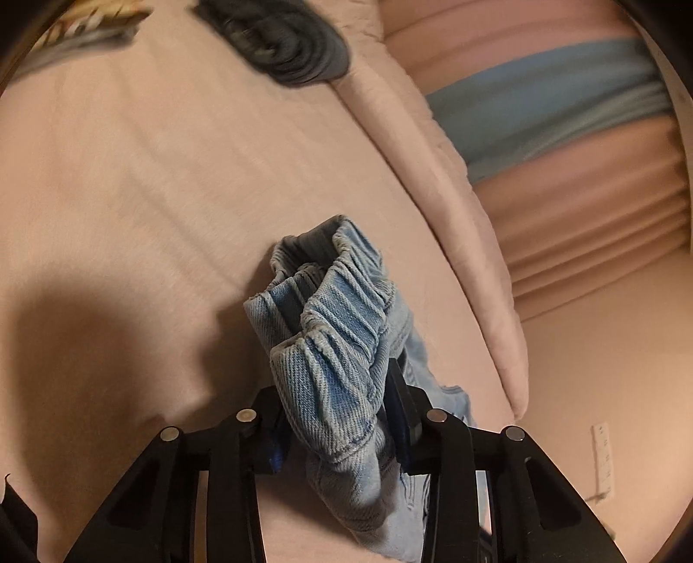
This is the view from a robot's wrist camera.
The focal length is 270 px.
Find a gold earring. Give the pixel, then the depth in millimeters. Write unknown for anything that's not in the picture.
unknown
For this image, is the camera closer to the point at column 128, row 294 or not, when compared with the point at column 355, row 129? Yes or no?
yes
distance camera the bunched elastic waistband
Write unknown for anything that's not in the picture.
88 mm
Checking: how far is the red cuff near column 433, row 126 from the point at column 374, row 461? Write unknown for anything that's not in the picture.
unknown
